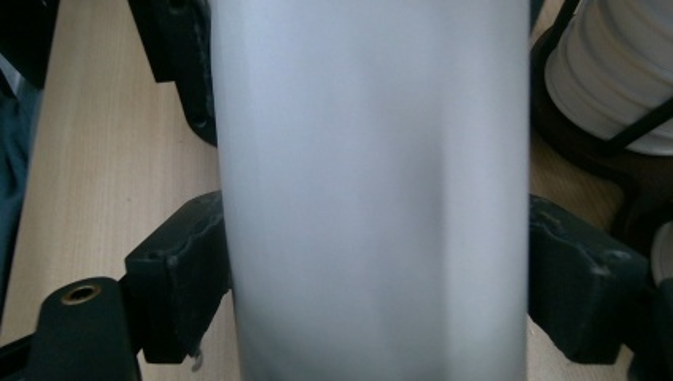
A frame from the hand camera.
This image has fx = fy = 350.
Depth-wise, of the surface at (175,354) and the surface at (96,107), the nearer is the surface at (175,354).
The surface at (659,127) is at a depth of 14.5 centimetres.
The surface at (42,262) is at a depth of 17.9 centimetres.
The surface at (570,261) sits 6.7 centimetres from the camera.
